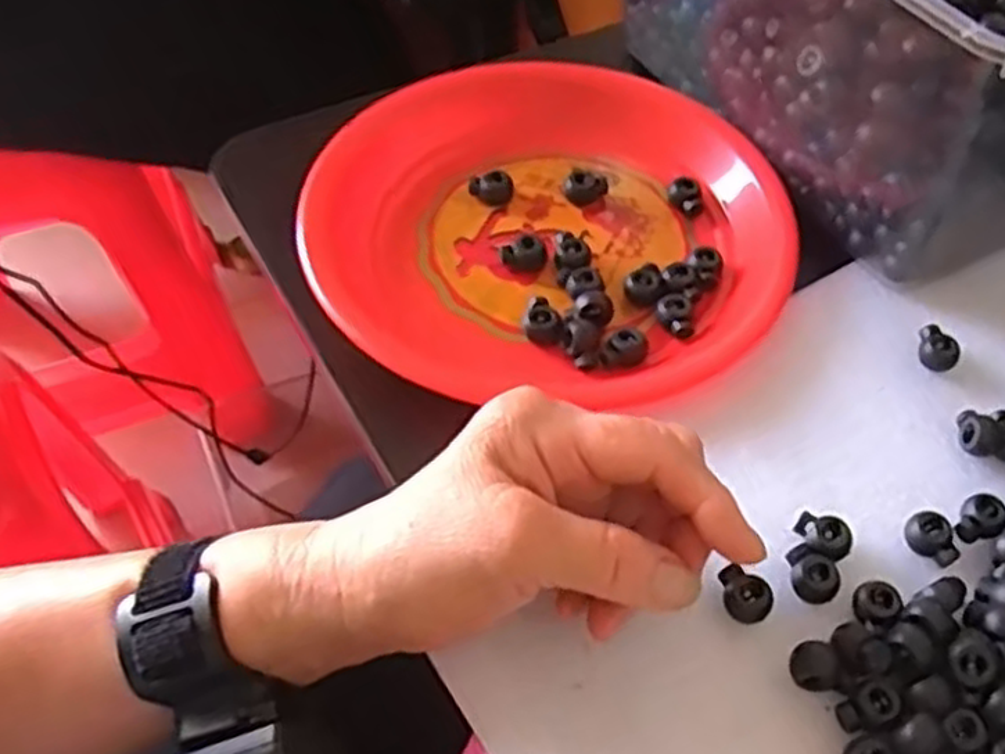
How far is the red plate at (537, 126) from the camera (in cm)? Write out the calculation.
Endpoints: (295, 235), (798, 235)
True size ≈ 25.2 cm
Size in the image = 798 − 295 = 503 px
Focal length ≈ 920 px
Depth = focal length × true size ÷ size in the image = 920 × 25.2 ÷ 503 = 46.1 cm
